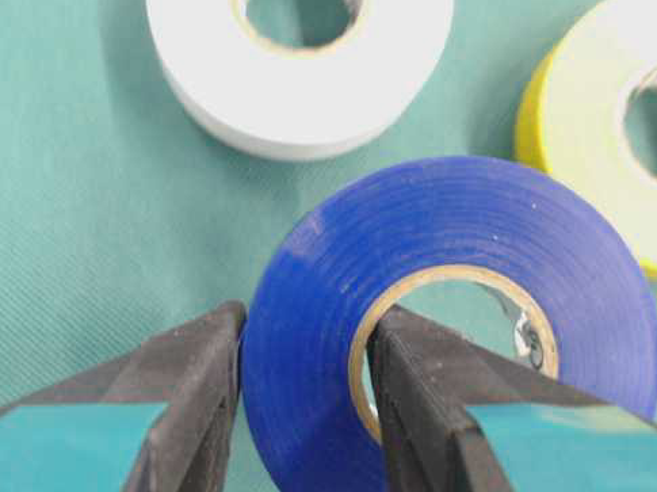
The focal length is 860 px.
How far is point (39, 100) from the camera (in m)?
0.224
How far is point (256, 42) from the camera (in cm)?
21.0
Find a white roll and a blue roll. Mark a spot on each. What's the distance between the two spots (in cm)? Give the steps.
White roll: at (279, 102), depth: about 20.9 cm
Blue roll: at (496, 216), depth: about 14.4 cm
Difference across the image: about 4.9 cm
Depth difference = 20.9 - 14.4 = 6.5 cm
Total distance = sqrt(difference across the image^2 + depth difference^2) = sqrt(4.9^2 + 6.5^2) = 8.1 cm
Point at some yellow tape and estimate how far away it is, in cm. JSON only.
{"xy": [652, 37], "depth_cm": 21.8}
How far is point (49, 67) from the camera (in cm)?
22.5
